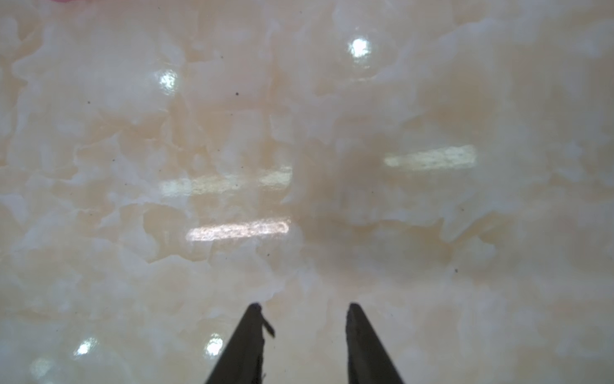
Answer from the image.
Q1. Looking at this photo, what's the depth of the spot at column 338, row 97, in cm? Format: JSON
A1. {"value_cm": 11.3}

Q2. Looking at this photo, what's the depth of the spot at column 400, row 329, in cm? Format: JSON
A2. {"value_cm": 13.8}

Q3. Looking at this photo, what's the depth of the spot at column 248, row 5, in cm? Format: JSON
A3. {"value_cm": 10.9}

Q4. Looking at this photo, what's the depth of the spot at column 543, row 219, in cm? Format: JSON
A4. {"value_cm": 11.5}

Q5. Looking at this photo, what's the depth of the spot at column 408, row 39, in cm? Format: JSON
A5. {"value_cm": 10.4}

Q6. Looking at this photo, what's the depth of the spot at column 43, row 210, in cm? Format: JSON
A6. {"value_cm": 14.9}

